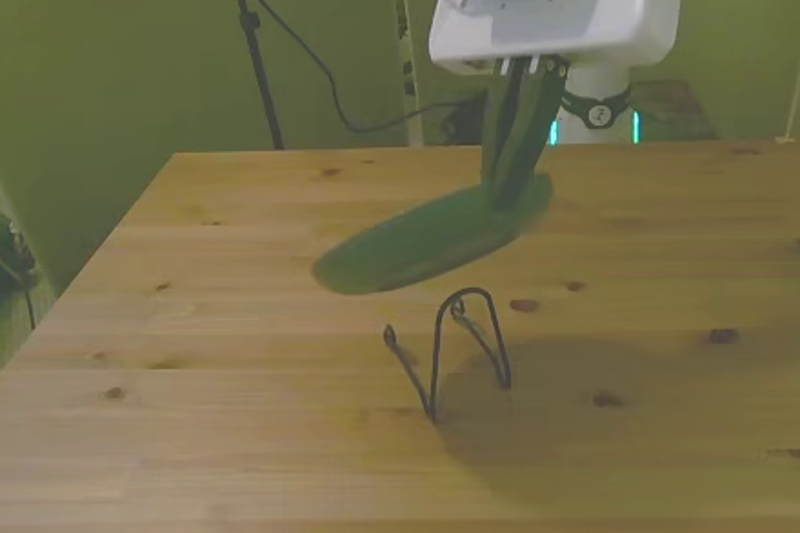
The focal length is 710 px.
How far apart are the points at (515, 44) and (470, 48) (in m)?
0.05
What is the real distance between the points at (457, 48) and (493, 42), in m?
0.04
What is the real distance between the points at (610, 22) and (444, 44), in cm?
15.2
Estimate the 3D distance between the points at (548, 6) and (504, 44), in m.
0.04
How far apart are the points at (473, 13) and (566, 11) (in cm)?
9.1
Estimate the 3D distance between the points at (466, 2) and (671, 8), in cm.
16.4
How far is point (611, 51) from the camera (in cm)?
43.8
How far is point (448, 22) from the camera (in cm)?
52.0
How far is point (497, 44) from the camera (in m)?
0.48
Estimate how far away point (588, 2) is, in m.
0.42
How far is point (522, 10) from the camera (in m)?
0.46
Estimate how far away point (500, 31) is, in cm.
47.4
